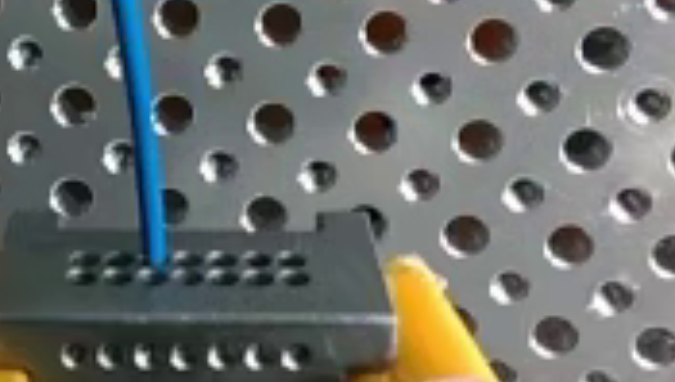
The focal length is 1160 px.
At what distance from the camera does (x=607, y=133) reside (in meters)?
0.232

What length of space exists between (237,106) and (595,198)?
0.072m

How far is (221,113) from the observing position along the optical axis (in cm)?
22.9

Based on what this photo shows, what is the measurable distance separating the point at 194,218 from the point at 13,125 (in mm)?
42

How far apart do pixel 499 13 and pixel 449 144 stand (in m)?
0.027

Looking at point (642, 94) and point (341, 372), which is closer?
point (341, 372)

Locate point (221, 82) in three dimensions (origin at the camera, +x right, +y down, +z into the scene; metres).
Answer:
(-0.023, -0.021, 0.228)

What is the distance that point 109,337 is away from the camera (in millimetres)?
112

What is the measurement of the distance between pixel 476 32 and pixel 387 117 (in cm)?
2.4

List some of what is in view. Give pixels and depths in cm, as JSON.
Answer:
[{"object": "connector", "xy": [190, 310], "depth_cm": 11.3}]

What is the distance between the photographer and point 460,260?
241 mm

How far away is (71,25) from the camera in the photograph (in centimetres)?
22.4

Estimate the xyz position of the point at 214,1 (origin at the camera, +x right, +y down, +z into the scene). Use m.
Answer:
(-0.024, -0.036, 0.221)

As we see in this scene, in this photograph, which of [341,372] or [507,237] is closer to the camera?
[341,372]

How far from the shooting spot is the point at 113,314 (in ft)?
0.368

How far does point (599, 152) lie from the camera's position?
0.237 meters

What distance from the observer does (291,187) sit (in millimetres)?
235
